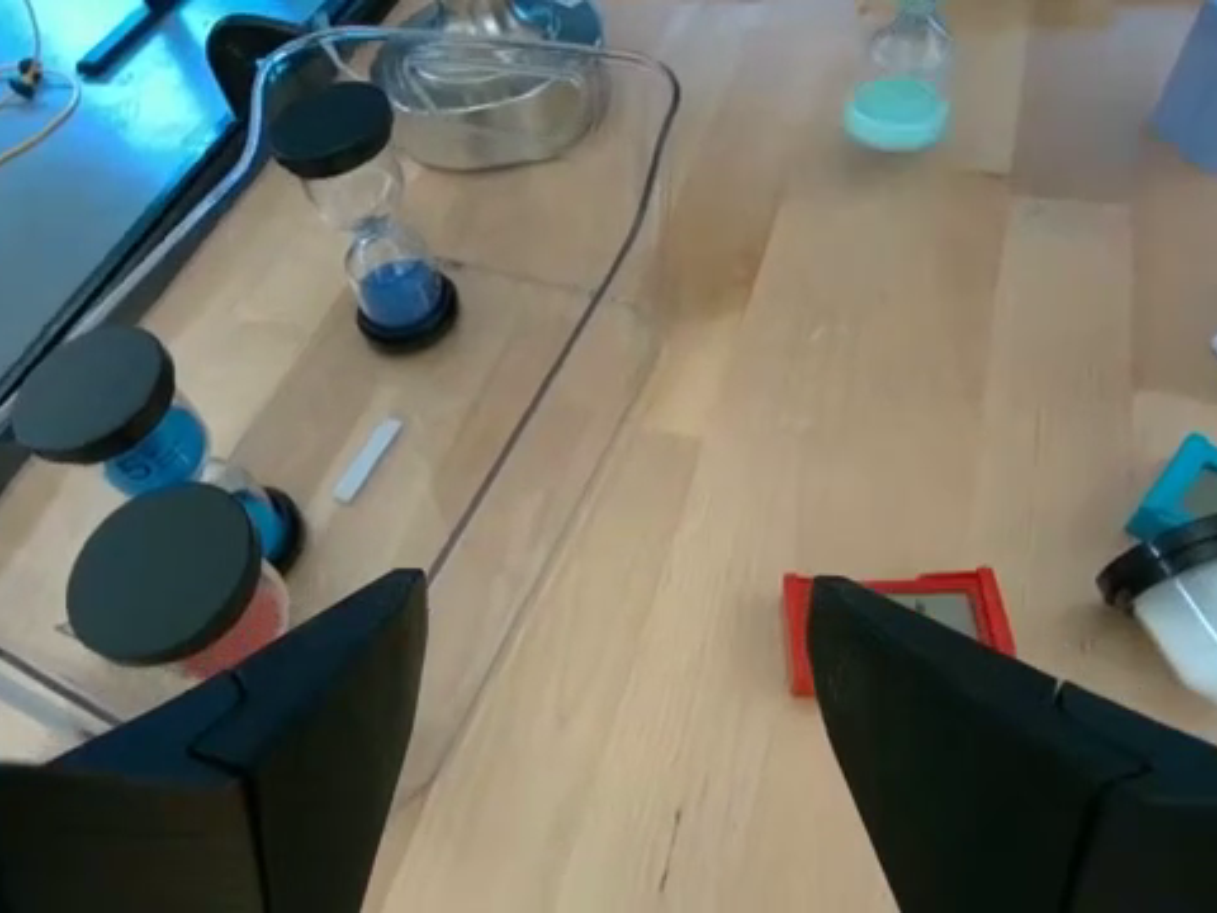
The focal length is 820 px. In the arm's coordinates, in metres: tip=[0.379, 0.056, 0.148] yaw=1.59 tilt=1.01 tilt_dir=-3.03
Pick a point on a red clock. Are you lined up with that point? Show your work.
Red clock: pixel (954, 597)
Spot straight below the gripper: (656, 866)
Gap right in the picture ≈ 0.097 m
Gap up in the picture ≈ 0.069 m
Picture right, in the arm's axes = (cos(yaw), sin(yaw)) = (cos(1.59), sin(1.59)) = (-0.019, 1.000)
Picture up, in the arm's axes = (-sin(yaw), cos(yaw)) = (-1.000, -0.019)
Move = gap right · picture right + gap up · picture up = 0.097 · (-0.019, 1.000) + 0.069 · (-1.000, -0.019) = (-0.071, 0.096) m
Target = tip + move = (0.379, 0.056) + (-0.071, 0.096) = (0.308, 0.152) m
Distance to move = √((-0.071)² + 0.096²) = 0.119 m
Lined up (within 0.02 m)? 0.119 ≥ 0.02, so no
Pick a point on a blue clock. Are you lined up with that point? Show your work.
Blue clock: pixel (1208, 483)
Spot straight below the gripper: (656, 866)
Gap right in the picture ≈ 0.181 m
Gap up in the picture ≈ 0.099 m
Picture right, in the arm's axes = (cos(yaw), sin(yaw)) = (cos(1.59), sin(1.59)) = (-0.019, 1.000)
Picture up, in the arm's axes = (-sin(yaw), cos(yaw)) = (-1.000, -0.019)
Move = gap right · picture right + gap up · picture up = 0.181 · (-0.019, 1.000) + 0.099 · (-1.000, -0.019) = (-0.102, 0.179) m
Target = tip + move = (0.379, 0.056) + (-0.102, 0.179) = (0.277, 0.235) m
Distance to move = √((-0.102)² + 0.179²) = 0.206 m
Lined up (within 0.02 m)? 0.206 ≥ 0.02, so no
